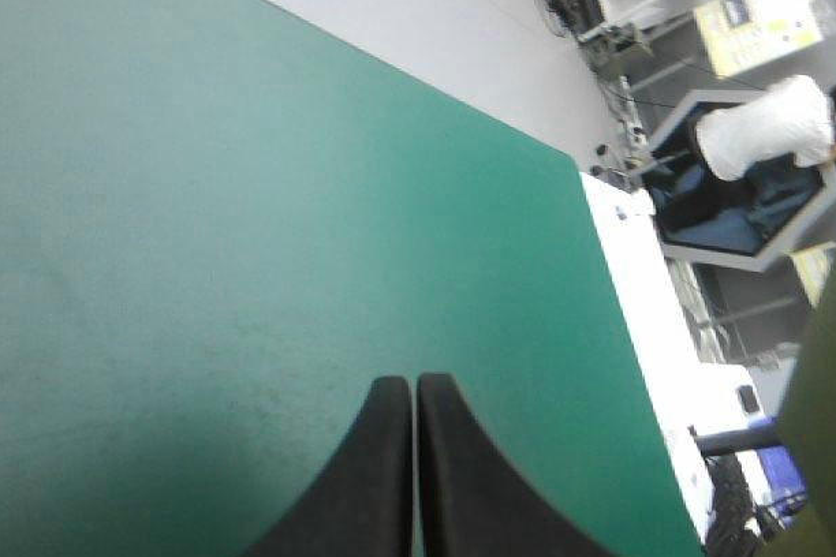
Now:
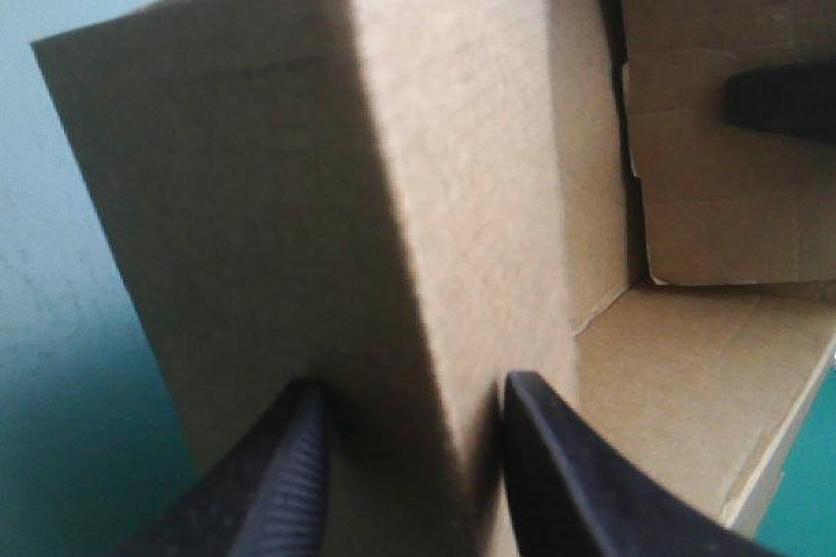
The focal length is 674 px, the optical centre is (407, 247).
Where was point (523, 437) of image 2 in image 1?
on the gripper
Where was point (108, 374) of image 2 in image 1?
[170, 457]
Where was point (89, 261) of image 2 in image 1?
[166, 346]
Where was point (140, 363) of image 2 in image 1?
[195, 451]
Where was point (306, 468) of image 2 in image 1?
on the gripper
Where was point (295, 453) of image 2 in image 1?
on the gripper
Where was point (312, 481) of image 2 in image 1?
on the gripper
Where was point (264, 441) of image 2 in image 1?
on the gripper
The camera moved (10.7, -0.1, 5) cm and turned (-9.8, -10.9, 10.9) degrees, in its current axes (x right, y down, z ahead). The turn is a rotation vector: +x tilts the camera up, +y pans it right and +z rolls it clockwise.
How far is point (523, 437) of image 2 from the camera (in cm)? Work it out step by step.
Match in image 1: it moves with the camera, so can't triangulate
Depth ~ 10.0 cm
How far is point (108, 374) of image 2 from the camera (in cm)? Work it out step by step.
Match in image 1: (170, 457)
Lens distortion: small
With the camera's turn undone = (170, 457) rotated by (9.8, 10.9, -10.9) degrees = (342, 356)
Parallax in x = 342 - 108 = 234 px
Pixels from centre = 342 - 407 = -65 px
Depth = (focal length * move right - pixels from centre * move ahead) / parallax = (674 * 10.7 - (-65) * 5) / 234 = (7211.8 - (-325)) / 234 = 7536.8 / 234 = 32.2 cm
